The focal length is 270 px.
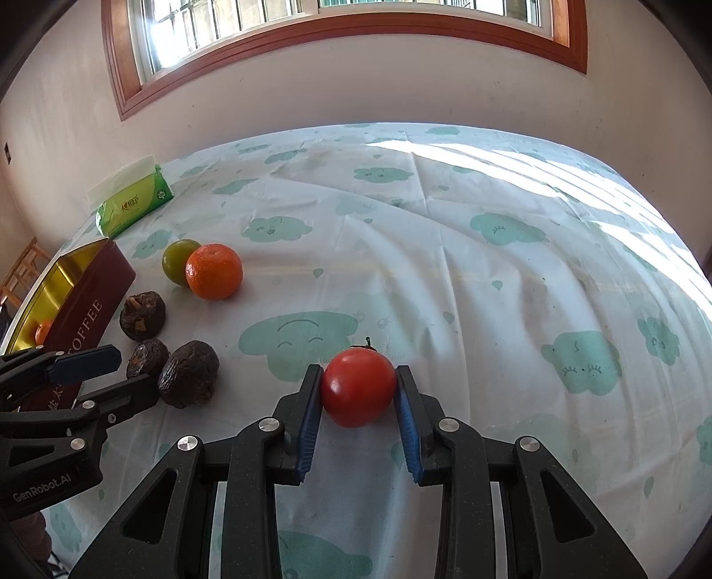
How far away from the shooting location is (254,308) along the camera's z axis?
0.550 ft

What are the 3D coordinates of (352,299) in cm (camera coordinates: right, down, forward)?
(-0.3, -0.1, 16.5)

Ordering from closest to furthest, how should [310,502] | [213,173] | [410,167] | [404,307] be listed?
[310,502]
[404,307]
[410,167]
[213,173]

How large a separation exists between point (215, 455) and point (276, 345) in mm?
85

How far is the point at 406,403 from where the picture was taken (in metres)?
0.093

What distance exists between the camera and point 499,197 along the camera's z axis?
0.773 ft

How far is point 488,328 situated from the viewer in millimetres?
141

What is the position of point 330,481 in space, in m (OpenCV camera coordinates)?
(-0.011, 0.077, 0.099)

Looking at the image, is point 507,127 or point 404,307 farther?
point 507,127

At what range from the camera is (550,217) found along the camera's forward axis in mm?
211

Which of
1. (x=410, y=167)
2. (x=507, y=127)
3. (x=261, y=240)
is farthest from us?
(x=507, y=127)

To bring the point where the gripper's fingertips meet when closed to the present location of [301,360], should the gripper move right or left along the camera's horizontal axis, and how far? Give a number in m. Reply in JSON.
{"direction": "left", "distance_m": 0.031}

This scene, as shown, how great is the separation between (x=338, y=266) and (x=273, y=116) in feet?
2.306

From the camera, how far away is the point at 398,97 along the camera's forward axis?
56.1cm

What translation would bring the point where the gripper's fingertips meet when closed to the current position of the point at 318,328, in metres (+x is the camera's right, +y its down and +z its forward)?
(-0.023, -0.021, 0.024)

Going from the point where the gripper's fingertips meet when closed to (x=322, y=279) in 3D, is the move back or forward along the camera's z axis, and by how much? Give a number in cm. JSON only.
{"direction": "forward", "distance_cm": 5.0}

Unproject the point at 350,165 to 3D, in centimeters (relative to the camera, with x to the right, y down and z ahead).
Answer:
(-0.8, -16.5, 30.5)

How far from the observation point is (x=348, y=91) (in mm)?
563

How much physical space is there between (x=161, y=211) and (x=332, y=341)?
0.345m

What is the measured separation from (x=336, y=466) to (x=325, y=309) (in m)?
0.089

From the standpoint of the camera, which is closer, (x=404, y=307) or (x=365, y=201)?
(x=404, y=307)

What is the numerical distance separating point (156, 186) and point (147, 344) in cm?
31.0

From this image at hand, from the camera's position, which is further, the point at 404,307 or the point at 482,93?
the point at 482,93

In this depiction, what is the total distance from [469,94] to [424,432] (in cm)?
77.8

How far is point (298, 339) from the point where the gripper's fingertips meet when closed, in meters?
0.043

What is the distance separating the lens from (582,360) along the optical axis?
0.119 metres

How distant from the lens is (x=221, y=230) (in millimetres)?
237
